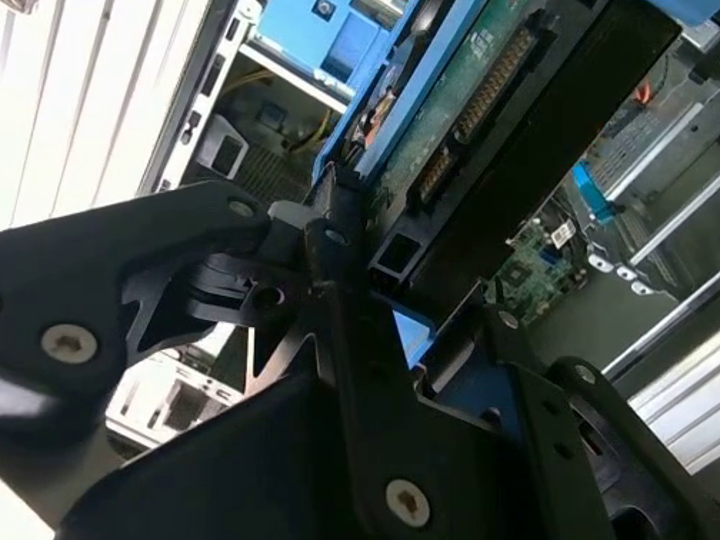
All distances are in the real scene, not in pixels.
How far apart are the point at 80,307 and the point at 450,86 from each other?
8.7 cm

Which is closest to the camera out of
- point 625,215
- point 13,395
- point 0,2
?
point 13,395

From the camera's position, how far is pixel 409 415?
78mm

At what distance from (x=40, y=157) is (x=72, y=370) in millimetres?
593

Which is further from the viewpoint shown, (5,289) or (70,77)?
(70,77)

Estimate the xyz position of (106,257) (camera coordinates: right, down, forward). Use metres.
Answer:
(-0.037, -0.002, 0.081)

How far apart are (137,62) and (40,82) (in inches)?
4.09

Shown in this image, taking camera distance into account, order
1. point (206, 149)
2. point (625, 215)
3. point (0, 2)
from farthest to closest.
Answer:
1. point (0, 2)
2. point (625, 215)
3. point (206, 149)

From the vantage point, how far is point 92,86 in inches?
20.36

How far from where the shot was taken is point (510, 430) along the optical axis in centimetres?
9.1

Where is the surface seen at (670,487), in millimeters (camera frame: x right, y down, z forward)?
(52, 37, 96)

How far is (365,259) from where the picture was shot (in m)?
0.122

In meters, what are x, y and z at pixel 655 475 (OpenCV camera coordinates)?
(0.051, 0.036, 0.099)

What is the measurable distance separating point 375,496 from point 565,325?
47.3 centimetres

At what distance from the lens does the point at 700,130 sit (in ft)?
1.478

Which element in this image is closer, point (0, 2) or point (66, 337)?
point (66, 337)

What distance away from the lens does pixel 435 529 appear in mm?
64

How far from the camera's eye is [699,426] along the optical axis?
627 millimetres

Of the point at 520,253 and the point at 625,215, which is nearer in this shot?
the point at 625,215

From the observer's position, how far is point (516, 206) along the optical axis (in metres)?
0.115

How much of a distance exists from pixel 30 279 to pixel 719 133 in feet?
1.681

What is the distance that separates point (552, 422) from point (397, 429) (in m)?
0.031

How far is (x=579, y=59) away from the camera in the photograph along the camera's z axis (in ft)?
0.325
